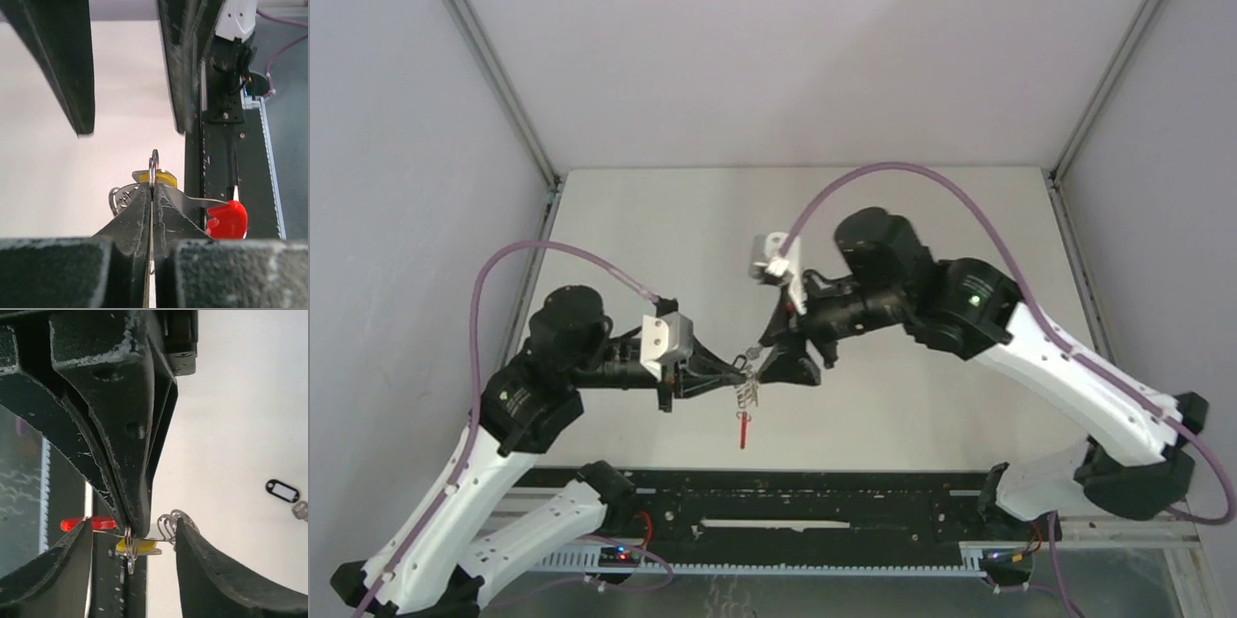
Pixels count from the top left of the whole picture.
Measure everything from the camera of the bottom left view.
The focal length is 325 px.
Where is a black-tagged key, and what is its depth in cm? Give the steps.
Location: (284, 492)
Opposite edges: (266, 483), (299, 498)
Size in the image = √((299 − 266)² + (498 − 483)²) = 36 px
Physical size ≈ 4.9 cm
Distance from the camera = focal length × physical size / size in the image = 325 × 4.9 / 36 = 44.2 cm
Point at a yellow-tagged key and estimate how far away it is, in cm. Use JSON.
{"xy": [137, 547], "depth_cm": 17.8}
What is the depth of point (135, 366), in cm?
7.3
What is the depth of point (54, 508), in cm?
49.1
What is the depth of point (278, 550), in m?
0.453
